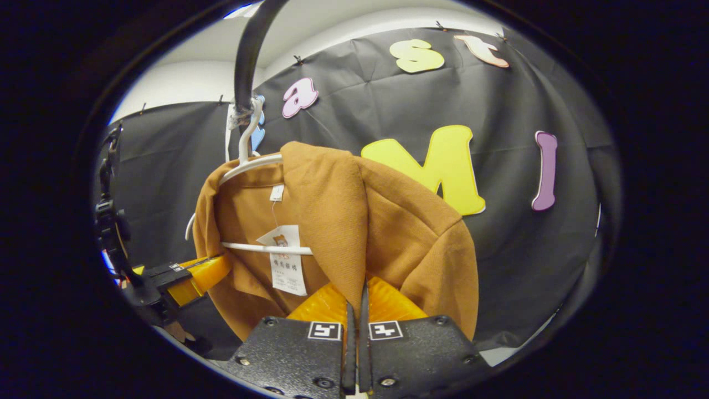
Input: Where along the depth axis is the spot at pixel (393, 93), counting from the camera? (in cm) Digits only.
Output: 49.1
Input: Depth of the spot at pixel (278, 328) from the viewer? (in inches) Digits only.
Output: 2.2
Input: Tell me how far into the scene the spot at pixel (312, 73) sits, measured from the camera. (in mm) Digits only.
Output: 608
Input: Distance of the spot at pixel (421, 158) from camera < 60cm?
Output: yes
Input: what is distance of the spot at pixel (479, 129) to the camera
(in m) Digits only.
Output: 0.390
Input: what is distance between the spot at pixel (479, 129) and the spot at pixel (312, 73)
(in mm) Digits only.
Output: 759
